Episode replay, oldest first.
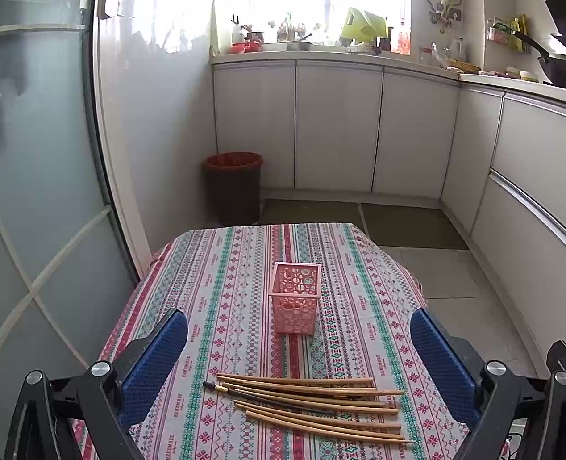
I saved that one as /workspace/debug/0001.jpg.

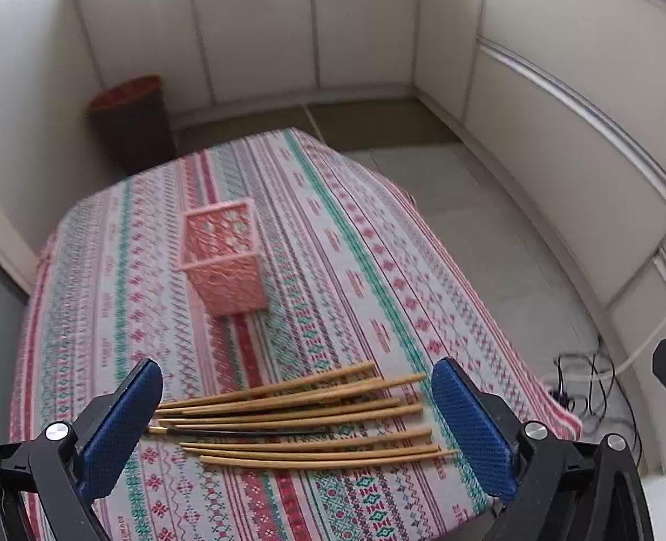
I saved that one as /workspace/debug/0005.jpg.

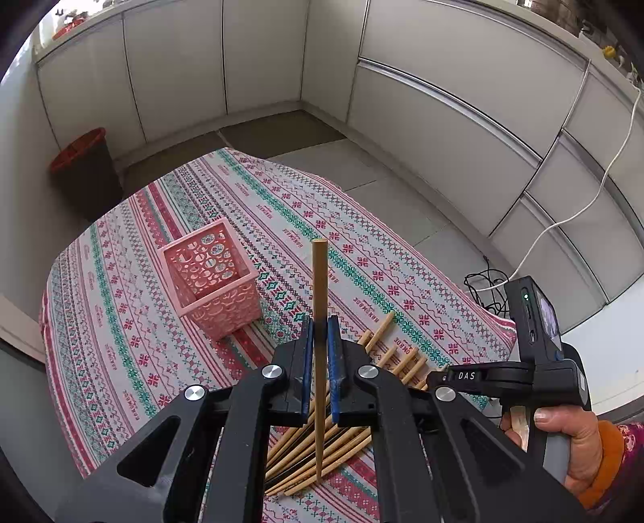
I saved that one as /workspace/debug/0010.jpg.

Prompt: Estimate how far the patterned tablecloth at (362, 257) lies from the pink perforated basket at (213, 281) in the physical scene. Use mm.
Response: 198 millimeters

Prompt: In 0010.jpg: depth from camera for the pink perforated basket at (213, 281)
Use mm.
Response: 279 millimeters

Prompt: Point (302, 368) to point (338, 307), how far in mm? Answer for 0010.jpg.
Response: 214 millimeters

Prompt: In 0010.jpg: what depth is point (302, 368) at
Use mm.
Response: 84 millimeters

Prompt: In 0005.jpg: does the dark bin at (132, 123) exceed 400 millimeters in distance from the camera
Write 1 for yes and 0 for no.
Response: 1

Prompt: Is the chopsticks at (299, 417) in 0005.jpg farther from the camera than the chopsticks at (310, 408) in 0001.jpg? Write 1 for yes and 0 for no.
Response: 0

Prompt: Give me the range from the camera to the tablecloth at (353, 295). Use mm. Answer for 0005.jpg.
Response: 367 millimeters

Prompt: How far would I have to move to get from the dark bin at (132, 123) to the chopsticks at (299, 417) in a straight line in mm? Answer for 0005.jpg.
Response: 963 millimeters

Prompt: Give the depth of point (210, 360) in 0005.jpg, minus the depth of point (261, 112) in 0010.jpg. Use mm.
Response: -748 millimeters

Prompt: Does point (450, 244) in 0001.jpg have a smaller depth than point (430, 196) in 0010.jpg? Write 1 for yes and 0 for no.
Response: 0

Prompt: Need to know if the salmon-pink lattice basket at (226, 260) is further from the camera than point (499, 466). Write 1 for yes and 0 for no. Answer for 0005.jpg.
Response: 1

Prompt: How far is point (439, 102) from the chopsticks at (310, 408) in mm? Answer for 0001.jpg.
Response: 1338 millimeters

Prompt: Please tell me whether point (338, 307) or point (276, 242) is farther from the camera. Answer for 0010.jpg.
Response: point (276, 242)

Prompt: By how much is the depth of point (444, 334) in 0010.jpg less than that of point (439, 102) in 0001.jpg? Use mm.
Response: 776 millimeters

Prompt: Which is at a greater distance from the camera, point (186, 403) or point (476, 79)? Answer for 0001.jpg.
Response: point (476, 79)

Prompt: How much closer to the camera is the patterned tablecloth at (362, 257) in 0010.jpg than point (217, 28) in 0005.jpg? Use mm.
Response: 512 millimeters

